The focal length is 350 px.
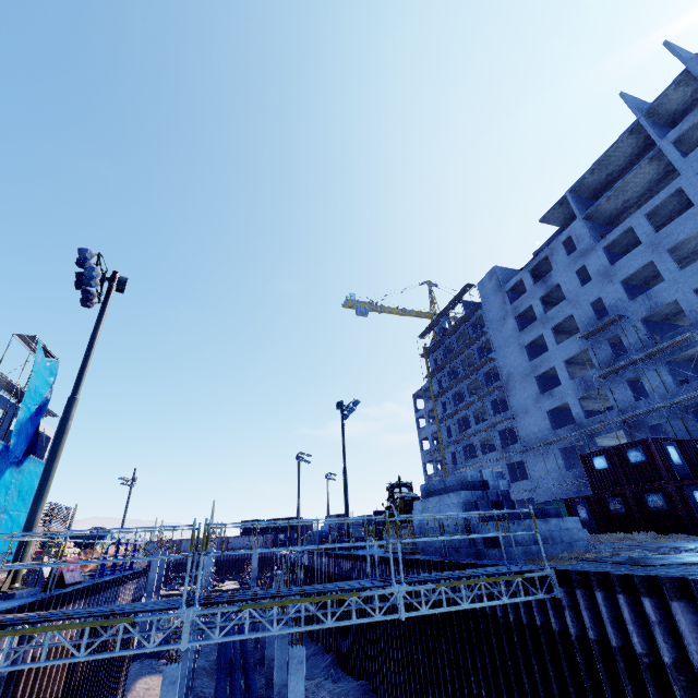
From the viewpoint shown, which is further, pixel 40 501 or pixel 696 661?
pixel 40 501

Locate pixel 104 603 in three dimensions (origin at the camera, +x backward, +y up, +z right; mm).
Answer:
(-13320, -9720, -9345)

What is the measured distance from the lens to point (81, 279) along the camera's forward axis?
582 inches

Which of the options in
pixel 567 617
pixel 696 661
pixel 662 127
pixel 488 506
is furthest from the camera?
pixel 662 127

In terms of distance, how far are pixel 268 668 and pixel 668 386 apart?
34.7 metres

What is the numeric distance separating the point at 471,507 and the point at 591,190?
1563 inches

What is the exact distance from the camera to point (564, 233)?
3731 centimetres

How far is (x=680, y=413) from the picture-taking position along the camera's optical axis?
85.5ft

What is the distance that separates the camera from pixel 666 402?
2544 centimetres

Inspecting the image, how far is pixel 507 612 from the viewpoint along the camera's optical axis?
32.0 feet

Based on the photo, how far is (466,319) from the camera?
51.6 metres

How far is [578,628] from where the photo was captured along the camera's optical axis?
7727 millimetres

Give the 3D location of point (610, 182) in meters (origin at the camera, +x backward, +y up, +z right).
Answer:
(-36.72, 17.50, 27.48)

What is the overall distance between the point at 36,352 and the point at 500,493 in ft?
108

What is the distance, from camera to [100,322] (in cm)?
1376

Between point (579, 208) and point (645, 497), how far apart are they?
29.1 metres

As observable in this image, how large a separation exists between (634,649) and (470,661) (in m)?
5.89

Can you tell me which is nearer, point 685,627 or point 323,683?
point 685,627

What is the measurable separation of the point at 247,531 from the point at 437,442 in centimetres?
4210

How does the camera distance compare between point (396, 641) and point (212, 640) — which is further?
point (396, 641)

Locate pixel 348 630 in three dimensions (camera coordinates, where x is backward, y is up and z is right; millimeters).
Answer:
(-21328, -17229, -33)

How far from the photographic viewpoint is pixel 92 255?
13.4 metres

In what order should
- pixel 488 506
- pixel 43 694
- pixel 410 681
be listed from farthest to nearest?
pixel 410 681 → pixel 488 506 → pixel 43 694
